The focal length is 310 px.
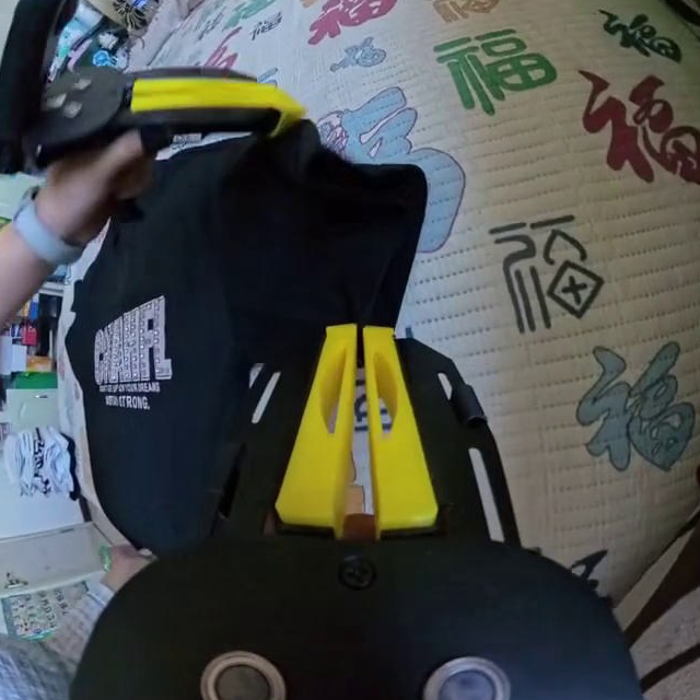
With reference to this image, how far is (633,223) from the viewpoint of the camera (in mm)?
157

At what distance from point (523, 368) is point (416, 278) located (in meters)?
0.10

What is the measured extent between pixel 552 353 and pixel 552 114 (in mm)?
204

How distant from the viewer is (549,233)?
0.620 ft

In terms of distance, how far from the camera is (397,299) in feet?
0.78

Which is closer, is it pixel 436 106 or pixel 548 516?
pixel 548 516

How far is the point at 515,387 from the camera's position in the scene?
7.84 inches

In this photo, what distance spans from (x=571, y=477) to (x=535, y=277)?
0.15 meters

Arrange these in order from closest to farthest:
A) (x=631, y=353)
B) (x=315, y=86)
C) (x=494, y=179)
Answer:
1. (x=631, y=353)
2. (x=494, y=179)
3. (x=315, y=86)

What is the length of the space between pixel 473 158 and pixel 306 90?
238mm

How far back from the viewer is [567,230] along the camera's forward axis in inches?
7.19

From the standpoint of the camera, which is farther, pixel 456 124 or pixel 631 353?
pixel 456 124

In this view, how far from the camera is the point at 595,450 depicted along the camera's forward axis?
0.554 ft

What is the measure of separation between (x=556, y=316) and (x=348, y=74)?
33.7 centimetres

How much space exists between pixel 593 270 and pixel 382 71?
0.956 ft

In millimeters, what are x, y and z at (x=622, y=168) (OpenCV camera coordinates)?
(212, -141, 157)

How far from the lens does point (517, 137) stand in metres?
0.20

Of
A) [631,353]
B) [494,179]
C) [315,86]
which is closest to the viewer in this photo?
[631,353]

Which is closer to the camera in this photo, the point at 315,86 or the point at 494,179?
the point at 494,179

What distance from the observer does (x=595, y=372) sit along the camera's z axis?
173 mm

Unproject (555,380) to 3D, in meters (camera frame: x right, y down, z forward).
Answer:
(0.142, 0.022, 0.187)

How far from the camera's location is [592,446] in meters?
0.17

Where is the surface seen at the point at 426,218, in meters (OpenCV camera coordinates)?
(0.061, -0.106, 0.232)
